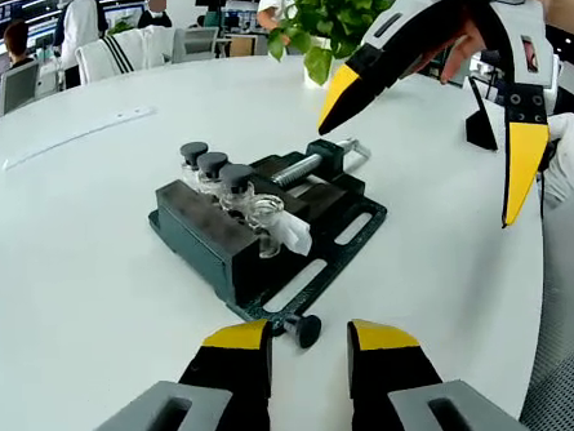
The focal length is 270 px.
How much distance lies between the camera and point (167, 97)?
1.612 feet

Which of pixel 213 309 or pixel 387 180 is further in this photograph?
pixel 387 180

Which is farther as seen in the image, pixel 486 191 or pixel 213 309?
pixel 486 191

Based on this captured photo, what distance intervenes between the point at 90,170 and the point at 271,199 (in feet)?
0.820

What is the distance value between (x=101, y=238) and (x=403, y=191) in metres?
0.284

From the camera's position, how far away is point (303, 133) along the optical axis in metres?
0.366

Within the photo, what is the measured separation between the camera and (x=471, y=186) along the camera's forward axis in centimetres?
29.4

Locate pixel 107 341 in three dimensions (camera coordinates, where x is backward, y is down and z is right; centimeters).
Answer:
(-11.7, 7.1, -10.2)

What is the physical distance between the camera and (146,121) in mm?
380

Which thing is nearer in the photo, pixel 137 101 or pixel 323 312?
pixel 323 312

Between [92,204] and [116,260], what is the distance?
8.8cm

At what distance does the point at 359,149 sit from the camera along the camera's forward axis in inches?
11.63

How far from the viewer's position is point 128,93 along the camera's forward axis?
1.710ft

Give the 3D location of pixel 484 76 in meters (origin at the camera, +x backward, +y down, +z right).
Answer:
(-3.447, -2.464, 3.470)

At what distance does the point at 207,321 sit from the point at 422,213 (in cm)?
20.7

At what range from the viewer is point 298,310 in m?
0.146

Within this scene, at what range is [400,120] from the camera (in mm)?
478

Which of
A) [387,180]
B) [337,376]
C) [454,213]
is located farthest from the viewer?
[387,180]

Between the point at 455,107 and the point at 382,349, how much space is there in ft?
2.997

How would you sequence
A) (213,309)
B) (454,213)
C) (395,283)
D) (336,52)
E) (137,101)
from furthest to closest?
(336,52) → (137,101) → (454,213) → (395,283) → (213,309)

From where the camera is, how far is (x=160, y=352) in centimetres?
11.9

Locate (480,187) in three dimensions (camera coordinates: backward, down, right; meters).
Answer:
(-0.294, -0.035, 0.254)

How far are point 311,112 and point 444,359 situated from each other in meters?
0.417
